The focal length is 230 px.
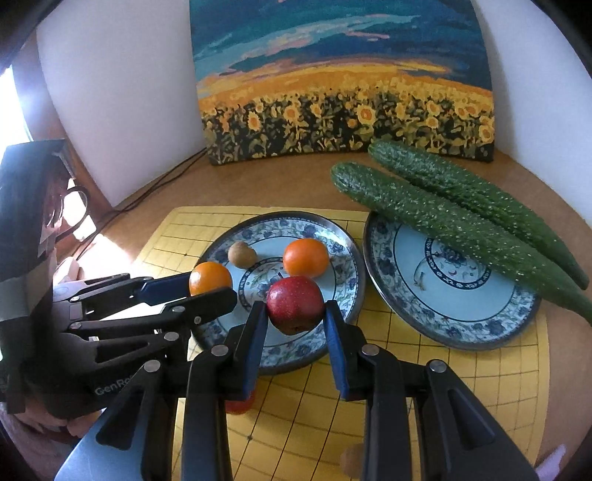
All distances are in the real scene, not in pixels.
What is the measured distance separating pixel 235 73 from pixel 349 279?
1.156ft

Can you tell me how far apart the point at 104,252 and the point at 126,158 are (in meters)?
0.220

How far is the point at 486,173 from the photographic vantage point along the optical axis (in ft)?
0.767

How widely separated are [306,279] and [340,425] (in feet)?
0.317

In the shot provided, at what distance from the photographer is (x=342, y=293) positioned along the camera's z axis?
0.531ft

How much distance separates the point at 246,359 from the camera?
75 millimetres

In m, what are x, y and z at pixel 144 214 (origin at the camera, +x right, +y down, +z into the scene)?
(-0.271, -0.061, 0.337)

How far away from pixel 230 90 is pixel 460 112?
0.359 m

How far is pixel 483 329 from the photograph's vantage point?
0.112m

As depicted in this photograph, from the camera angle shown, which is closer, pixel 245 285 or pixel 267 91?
pixel 245 285

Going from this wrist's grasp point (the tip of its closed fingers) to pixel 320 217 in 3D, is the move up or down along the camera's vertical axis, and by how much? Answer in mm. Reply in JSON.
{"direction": "up", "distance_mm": 65}

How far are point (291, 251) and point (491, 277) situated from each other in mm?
169

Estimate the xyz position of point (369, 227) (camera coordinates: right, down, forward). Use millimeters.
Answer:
(60, -18, 183)

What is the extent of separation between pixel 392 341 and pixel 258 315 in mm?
95

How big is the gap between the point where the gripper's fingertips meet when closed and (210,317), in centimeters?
5.5

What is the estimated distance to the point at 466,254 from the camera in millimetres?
132

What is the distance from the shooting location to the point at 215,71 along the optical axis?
0.914ft

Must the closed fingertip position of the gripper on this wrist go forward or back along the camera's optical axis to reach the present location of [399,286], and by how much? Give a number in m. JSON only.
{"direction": "forward", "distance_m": 0.023}

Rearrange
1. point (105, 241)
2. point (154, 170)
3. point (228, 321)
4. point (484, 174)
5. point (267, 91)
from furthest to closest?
point (154, 170) → point (105, 241) → point (267, 91) → point (484, 174) → point (228, 321)

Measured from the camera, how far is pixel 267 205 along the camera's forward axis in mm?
266

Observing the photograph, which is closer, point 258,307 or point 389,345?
point 258,307

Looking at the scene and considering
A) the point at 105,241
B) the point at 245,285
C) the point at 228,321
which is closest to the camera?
the point at 228,321

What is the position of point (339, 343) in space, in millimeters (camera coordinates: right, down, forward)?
(17, 36, 82)

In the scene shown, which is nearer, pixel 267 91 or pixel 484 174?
pixel 484 174

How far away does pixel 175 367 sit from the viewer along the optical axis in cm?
6.9

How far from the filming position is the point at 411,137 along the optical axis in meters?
0.272

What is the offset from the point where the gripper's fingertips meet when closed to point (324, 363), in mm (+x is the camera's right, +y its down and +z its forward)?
(18, 40, 9)
